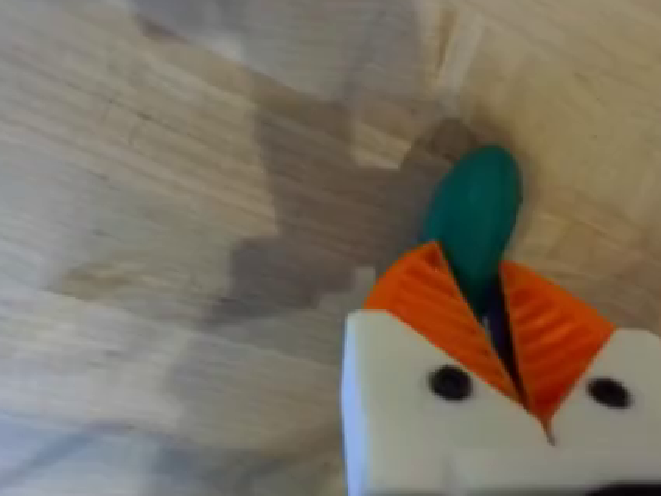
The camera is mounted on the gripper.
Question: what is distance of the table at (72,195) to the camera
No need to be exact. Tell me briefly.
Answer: 18 centimetres from the camera.

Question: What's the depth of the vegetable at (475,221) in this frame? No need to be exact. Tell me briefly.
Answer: Depth: 19 centimetres.

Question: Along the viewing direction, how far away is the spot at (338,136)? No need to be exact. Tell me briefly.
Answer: 19 centimetres or so.

